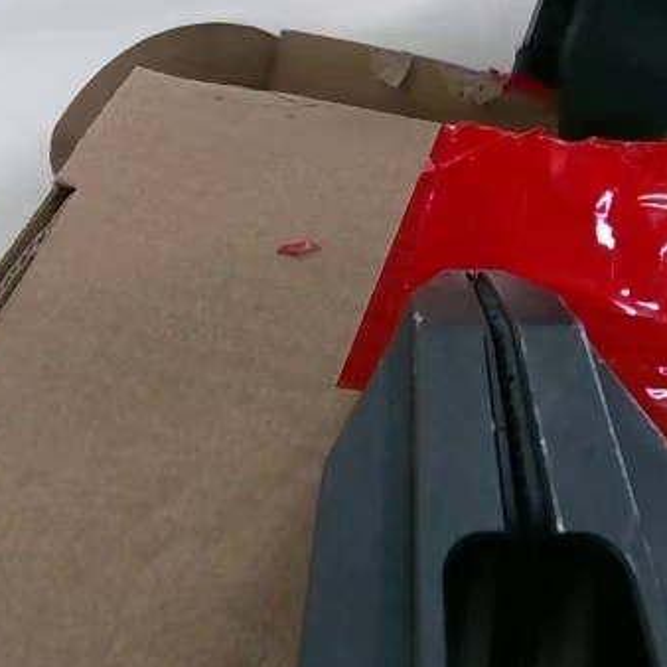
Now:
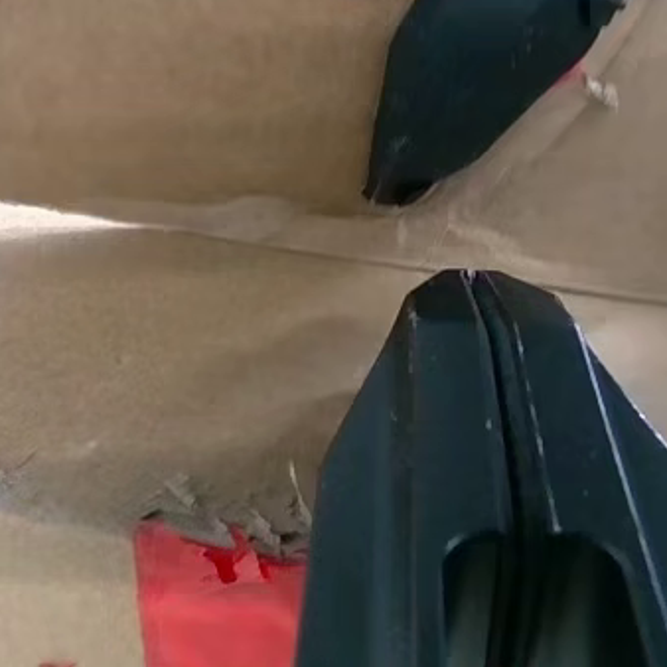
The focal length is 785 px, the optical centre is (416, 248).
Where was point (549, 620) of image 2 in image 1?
on the gripper
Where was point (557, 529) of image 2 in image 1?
on the gripper
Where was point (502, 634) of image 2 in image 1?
on the gripper
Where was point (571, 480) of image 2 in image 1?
on the gripper
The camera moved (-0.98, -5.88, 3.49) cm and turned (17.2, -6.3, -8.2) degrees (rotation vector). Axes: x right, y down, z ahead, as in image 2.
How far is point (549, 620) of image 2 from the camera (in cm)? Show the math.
Same point in image 1: it moves with the camera, so can't triangulate
Depth ≈ 5.8 cm
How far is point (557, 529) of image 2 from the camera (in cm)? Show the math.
Same point in image 1: it moves with the camera, so can't triangulate
Depth ≈ 5.7 cm
